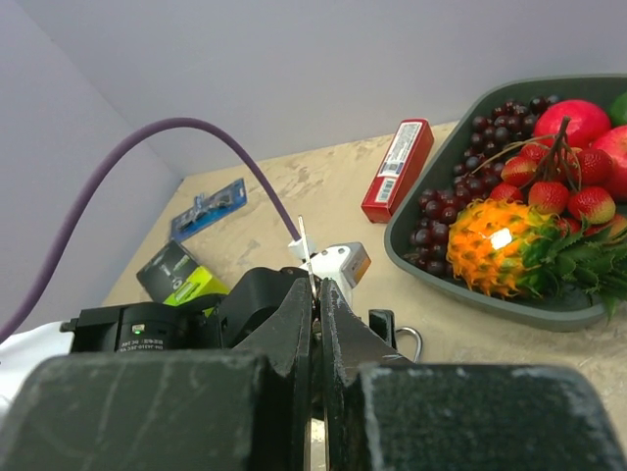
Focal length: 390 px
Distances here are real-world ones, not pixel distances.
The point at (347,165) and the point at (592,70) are 39.2 cm apart.
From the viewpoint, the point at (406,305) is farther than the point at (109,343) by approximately 24.4 cm.
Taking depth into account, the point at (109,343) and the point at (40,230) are 66.1 cm apart.
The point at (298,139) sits 79.8 cm from the camera.
